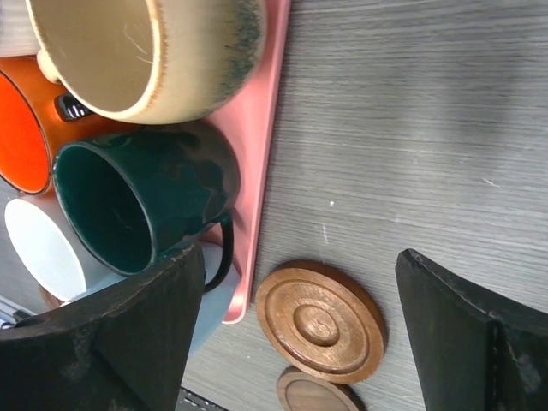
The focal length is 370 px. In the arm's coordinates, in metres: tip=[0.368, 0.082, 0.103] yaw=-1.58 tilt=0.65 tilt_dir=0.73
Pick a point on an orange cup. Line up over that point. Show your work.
Orange cup: pixel (17, 134)
Where the gripper would land: (372, 185)
Offset right in the image ~ -0.223 m
Offset up in the image ~ 0.025 m
Image right, in the arm's axes = (cos(yaw), sin(yaw)) = (cos(-1.58), sin(-1.58)) = (-0.009, -1.000)
Image up, in the arm's axes = (-sin(yaw), cos(yaw)) = (1.000, -0.009)
Move = offset right * image right + offset up * image up = -0.223 * (-0.009, -1.000) + 0.025 * (1.000, -0.009) = (0.027, 0.223) m
Goal = tip + move = (0.368, 0.082) + (0.027, 0.223) = (0.395, 0.305) m
Length of the move = sqrt(0.027**2 + 0.223**2) = 0.225 m
Lined up to begin with (within 0.02 m)? 0.225 >= 0.02, so no
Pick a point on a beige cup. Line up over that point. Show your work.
Beige cup: pixel (176, 77)
Where the gripper would land: (372, 185)
Offset right in the image ~ -0.062 m
Offset up in the image ~ 0.065 m
Image right, in the arm's axes = (cos(yaw), sin(yaw)) = (cos(-1.58), sin(-1.58)) = (-0.009, -1.000)
Image up, in the arm's axes = (-sin(yaw), cos(yaw)) = (1.000, -0.009)
Move = offset right * image right + offset up * image up = -0.062 * (-0.009, -1.000) + 0.065 * (1.000, -0.009) = (0.066, 0.061) m
Goal = tip + move = (0.368, 0.082) + (0.066, 0.061) = (0.434, 0.143) m
Length of the move = sqrt(0.066**2 + 0.061**2) = 0.090 m
Lined up to begin with (within 0.02 m)? 0.090 >= 0.02, so no
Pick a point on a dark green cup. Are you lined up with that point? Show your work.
Dark green cup: pixel (149, 181)
Where the gripper would land: (372, 185)
Offset right in the image ~ -0.102 m
Offset up in the image ~ 0.010 m
Image right, in the arm's axes = (cos(yaw), sin(yaw)) = (cos(-1.58), sin(-1.58)) = (-0.009, -1.000)
Image up, in the arm's axes = (-sin(yaw), cos(yaw)) = (1.000, -0.009)
Move = offset right * image right + offset up * image up = -0.102 * (-0.009, -1.000) + 0.010 * (1.000, -0.009) = (0.011, 0.102) m
Goal = tip + move = (0.368, 0.082) + (0.011, 0.102) = (0.379, 0.184) m
Length of the move = sqrt(0.011**2 + 0.102**2) = 0.103 m
Lined up (within 0.02 m)? 0.103 >= 0.02, so no
